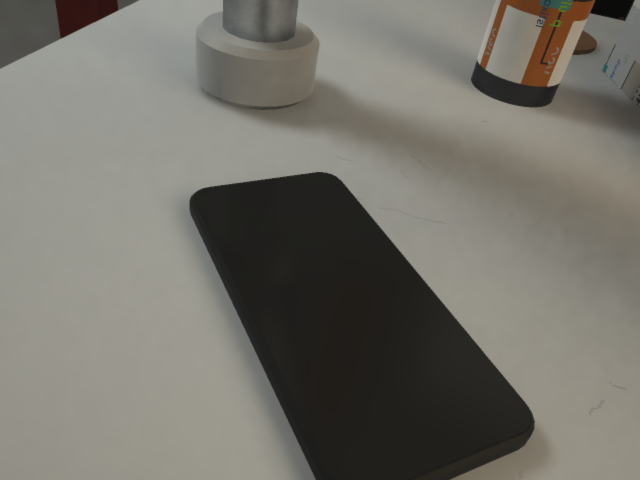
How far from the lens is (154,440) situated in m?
0.162

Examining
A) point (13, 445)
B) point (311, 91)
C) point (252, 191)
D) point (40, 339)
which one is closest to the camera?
point (13, 445)

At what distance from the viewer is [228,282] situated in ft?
0.676

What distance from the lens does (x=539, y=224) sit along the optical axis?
0.276 meters

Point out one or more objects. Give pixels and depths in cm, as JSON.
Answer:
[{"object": "phone", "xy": [355, 336], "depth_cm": 19.2}]

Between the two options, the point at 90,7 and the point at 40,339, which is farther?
the point at 90,7

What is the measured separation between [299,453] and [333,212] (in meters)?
0.110

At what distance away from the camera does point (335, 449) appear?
0.159 metres

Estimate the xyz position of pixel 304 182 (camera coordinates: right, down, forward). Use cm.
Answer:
(-0.7, -2.6, 26.1)

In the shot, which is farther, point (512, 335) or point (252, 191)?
point (252, 191)

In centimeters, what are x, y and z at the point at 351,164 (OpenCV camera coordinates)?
(1.6, -3.9, 29.5)

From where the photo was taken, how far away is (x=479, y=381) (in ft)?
0.606

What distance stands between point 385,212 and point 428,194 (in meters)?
0.031

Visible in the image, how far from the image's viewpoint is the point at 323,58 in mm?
402

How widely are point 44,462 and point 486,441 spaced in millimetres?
123

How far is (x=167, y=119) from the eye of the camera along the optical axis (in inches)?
11.99

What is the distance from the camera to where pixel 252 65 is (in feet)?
1.007

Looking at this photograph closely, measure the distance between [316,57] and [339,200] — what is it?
119 mm
